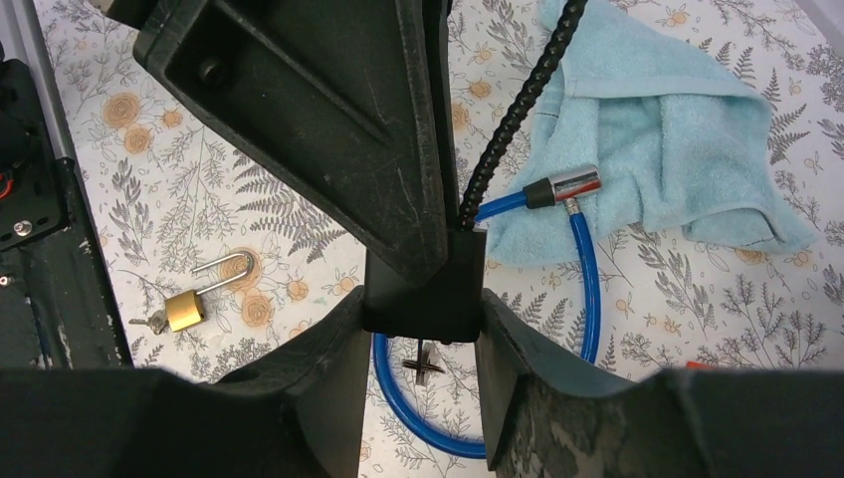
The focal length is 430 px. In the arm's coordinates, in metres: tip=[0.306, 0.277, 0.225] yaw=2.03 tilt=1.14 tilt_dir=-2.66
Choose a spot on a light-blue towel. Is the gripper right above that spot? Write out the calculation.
Light-blue towel: at (655, 117)
Going straight down, the gripper lands at: (423, 296)
Error right in the picture ≈ 0.186 m
Error up in the picture ≈ 0.177 m
Picture right, in the arm's axes = (cos(yaw), sin(yaw)) = (cos(2.03), sin(2.03)) = (-0.443, 0.896)
Picture up, in the arm's axes = (-sin(yaw), cos(yaw)) = (-0.896, -0.443)
Move = error right × picture right + error up × picture up = 0.186 × (-0.443, 0.896) + 0.177 × (-0.896, -0.443) = (-0.241, 0.088) m
New position = tip + move = (0.306, 0.277) + (-0.241, 0.088) = (0.065, 0.365) m
Length of the move = √((-0.241)² + 0.088²) = 0.257 m
Lined up (within 0.02 m)? 0.257 ≥ 0.02, so no
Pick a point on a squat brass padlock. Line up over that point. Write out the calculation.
Squat brass padlock: at (183, 306)
Going straight down, the gripper lands at: (423, 296)
Error right in the picture ≈ -0.218 m
Error up in the picture ≈ 0.023 m (measured parallel to the ground, though from here the point appears below the landing spot)
Picture right, in the arm's axes = (cos(yaw), sin(yaw)) = (cos(2.03), sin(2.03)) = (-0.443, 0.896)
Picture up, in the arm's axes = (-sin(yaw), cos(yaw)) = (-0.896, -0.443)
Move = error right × picture right + error up × picture up = -0.218 × (-0.443, 0.896) + 0.023 × (-0.896, -0.443) = (0.076, -0.206) m
New position = tip + move = (0.306, 0.277) + (0.076, -0.206) = (0.382, 0.071) m
Length of the move = √(0.076² + (-0.206)²) = 0.220 m
Lined up to begin with (within 0.02 m)? 0.220 ≥ 0.02, so no
